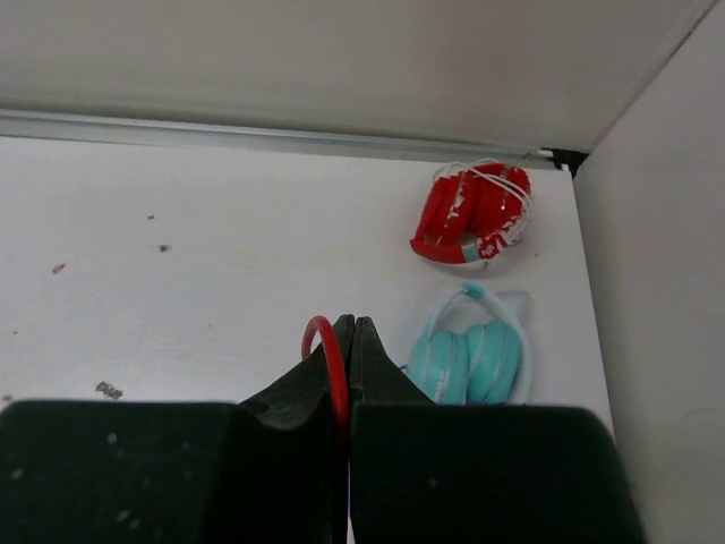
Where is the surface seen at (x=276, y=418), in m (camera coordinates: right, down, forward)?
(-0.014, 0.023, 0.067)

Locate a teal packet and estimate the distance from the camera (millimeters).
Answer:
[467, 360], 434 millimeters

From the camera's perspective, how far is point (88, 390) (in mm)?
464

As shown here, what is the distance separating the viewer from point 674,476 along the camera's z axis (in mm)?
425

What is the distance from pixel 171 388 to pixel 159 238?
0.179 meters

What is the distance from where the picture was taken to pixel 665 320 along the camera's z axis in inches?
17.70

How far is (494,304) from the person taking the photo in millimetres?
481

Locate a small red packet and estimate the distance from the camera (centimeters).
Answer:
[470, 213], 49.3 centimeters

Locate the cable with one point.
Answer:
[332, 354]

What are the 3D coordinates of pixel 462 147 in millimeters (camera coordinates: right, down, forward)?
(125, -168, 619)

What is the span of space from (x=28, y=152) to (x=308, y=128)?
0.356m

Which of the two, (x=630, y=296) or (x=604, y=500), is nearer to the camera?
(x=604, y=500)

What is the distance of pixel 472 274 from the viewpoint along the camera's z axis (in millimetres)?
545

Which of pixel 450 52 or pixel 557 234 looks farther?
pixel 557 234

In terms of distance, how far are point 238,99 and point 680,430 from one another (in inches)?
23.99

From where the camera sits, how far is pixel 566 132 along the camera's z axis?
59.0cm

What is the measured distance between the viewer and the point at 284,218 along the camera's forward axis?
0.554 m

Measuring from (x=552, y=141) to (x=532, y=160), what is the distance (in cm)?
3.7

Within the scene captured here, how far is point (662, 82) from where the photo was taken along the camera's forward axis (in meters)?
0.476
